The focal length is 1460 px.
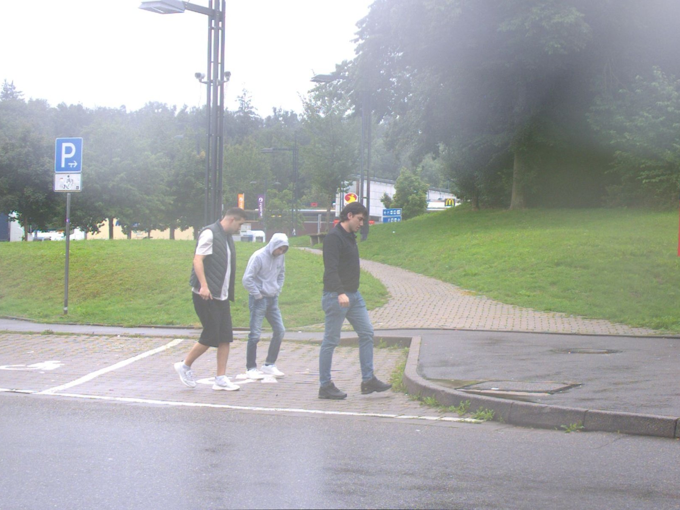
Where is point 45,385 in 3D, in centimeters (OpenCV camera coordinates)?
(-313, 138, 1547)

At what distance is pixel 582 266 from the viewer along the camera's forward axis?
2913 centimetres

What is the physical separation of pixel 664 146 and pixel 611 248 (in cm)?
1123

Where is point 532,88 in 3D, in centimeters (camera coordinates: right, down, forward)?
(612, -526, 4631)

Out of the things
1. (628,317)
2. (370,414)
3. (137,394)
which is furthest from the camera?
(628,317)

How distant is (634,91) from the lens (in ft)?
137

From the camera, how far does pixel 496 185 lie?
49.5 m

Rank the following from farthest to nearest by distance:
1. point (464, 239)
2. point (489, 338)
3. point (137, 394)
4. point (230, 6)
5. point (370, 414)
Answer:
1. point (464, 239)
2. point (230, 6)
3. point (489, 338)
4. point (137, 394)
5. point (370, 414)

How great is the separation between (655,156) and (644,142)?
54cm

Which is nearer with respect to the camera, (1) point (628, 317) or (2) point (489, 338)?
(2) point (489, 338)

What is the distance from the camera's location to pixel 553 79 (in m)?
50.2

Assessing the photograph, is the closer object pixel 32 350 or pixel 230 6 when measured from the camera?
pixel 32 350

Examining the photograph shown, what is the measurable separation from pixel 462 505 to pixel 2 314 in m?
18.5

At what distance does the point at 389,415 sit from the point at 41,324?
12.9 metres

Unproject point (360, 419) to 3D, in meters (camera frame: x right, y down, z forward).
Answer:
(0.17, 1.39, 12.45)

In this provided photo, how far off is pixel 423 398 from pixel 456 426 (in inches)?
73.4

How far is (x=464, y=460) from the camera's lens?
9.88 m

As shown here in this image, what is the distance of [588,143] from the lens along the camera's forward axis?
48.9 meters

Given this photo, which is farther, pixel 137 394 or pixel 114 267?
pixel 114 267

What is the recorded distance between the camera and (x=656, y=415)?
447 inches

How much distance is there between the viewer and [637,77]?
4450cm

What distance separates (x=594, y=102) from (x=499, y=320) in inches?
1109

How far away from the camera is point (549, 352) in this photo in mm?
16960
